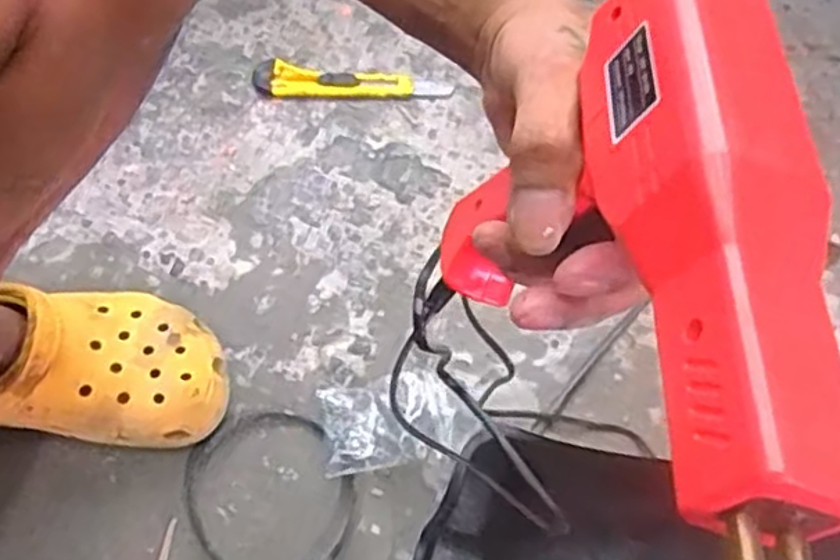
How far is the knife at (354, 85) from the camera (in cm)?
76.3
